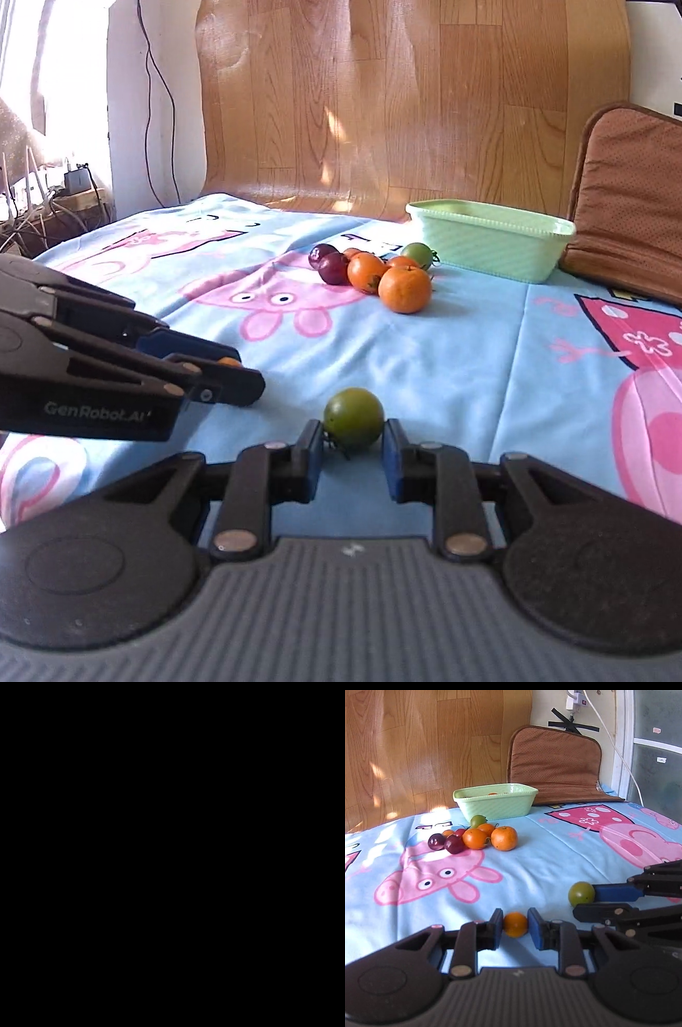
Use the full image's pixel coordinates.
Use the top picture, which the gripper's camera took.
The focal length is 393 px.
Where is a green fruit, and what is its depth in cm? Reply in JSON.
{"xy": [353, 424], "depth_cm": 14.0}
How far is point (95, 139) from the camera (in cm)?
65.8
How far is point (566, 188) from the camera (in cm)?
46.1
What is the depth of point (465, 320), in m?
0.268
